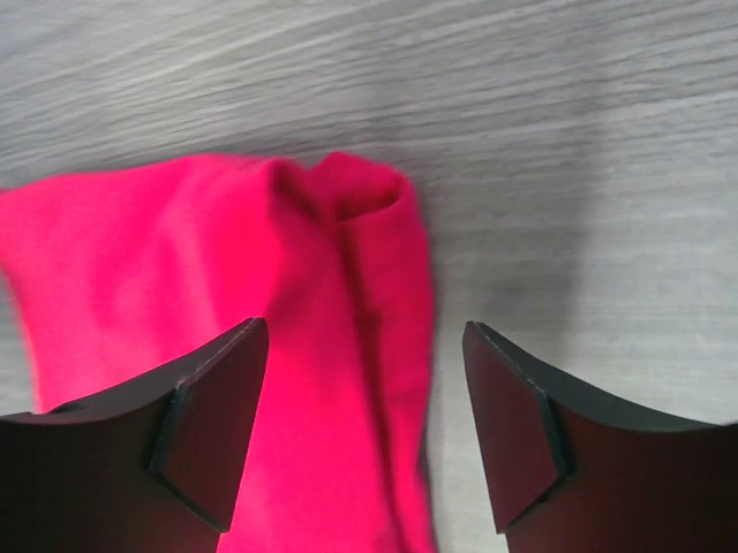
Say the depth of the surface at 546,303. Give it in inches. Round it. 6 inches
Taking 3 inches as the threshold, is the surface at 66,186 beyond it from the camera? yes
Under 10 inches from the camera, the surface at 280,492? yes
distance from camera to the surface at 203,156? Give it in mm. 169 millimetres
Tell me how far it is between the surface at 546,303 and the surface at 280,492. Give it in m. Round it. 0.12 metres
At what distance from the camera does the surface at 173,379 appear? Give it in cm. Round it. 9 centimetres
